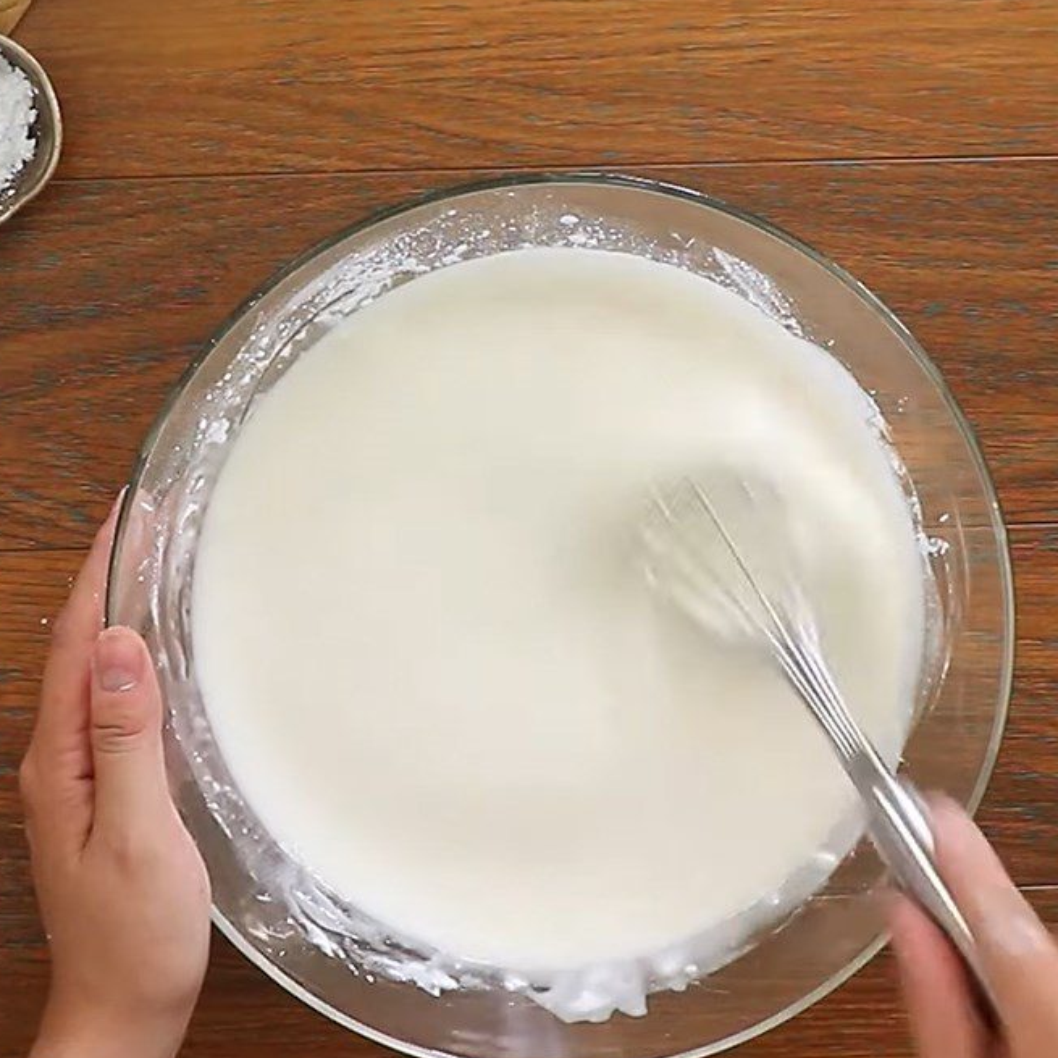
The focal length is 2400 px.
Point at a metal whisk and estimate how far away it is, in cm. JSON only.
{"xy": [777, 619], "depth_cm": 68.7}
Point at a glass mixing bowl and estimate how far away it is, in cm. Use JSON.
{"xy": [734, 265], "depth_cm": 72.2}
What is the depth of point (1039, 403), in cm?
74.3
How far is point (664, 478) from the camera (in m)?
0.706
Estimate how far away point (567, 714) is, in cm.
71.1
